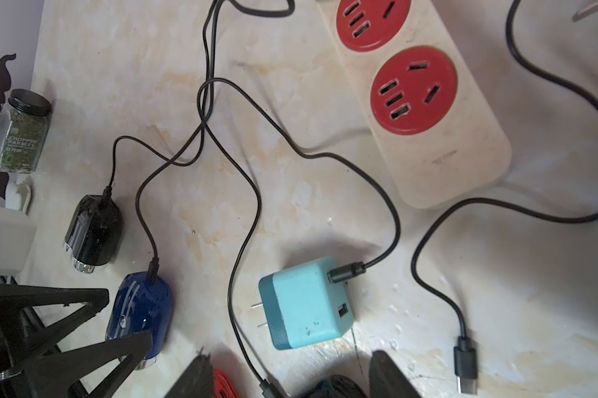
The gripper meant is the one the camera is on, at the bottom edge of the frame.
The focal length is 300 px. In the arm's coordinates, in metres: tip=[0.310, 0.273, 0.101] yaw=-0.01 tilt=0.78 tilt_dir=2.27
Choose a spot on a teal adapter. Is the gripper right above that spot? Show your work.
Teal adapter: at (306, 303)
Spot straight below the gripper: (378, 311)
Gap right in the image: about -0.032 m
Gap up in the image: about 0.006 m
Image right, in the arm's axes = (cos(yaw), sin(yaw)) = (cos(-0.01), sin(-0.01)) = (1.000, -0.010)
Image up, in the arm's axes = (-sin(yaw), cos(yaw)) = (0.010, 1.000)
Move = gap right * image right + gap up * image up = -0.032 * (1.000, -0.010) + 0.006 * (0.010, 1.000) = (-0.032, 0.006) m
Target = tip + move = (0.310, 0.273) + (-0.032, 0.006) = (0.278, 0.279) m
Distance to move = sqrt((-0.032)^2 + 0.006^2) = 0.033 m
Lined up (within 0.02 m)? 0.033 >= 0.02, so no
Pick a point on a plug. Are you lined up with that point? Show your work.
Plug: at (465, 353)
Spot straight below the gripper: (378, 311)
Gap right in the image: about 0.043 m
Gap up in the image: about -0.012 m
Image right, in the arm's axes = (cos(yaw), sin(yaw)) = (cos(-0.01), sin(-0.01)) = (1.000, -0.010)
Image up, in the arm's axes = (-sin(yaw), cos(yaw)) = (0.010, 1.000)
Move = gap right * image right + gap up * image up = 0.043 * (1.000, -0.010) + (-0.012) * (0.010, 1.000) = (0.043, -0.012) m
Target = tip + move = (0.310, 0.273) + (0.043, -0.012) = (0.353, 0.261) m
Distance to move = sqrt(0.043^2 + (-0.012)^2) = 0.045 m
Lined up (within 0.02 m)? 0.045 >= 0.02, so no
